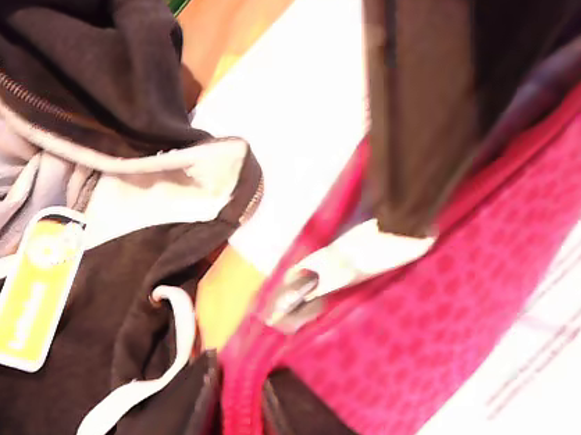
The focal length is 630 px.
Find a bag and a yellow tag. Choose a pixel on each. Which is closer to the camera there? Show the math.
Bag: at (392, 342), depth ~ 13.9 cm
Yellow tag: at (18, 335), depth ~ 36.9 cm
Compare the depths: 13.9 < 36.9
Answer: bag
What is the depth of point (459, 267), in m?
0.142
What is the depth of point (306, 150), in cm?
38.1
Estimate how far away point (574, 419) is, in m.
0.259
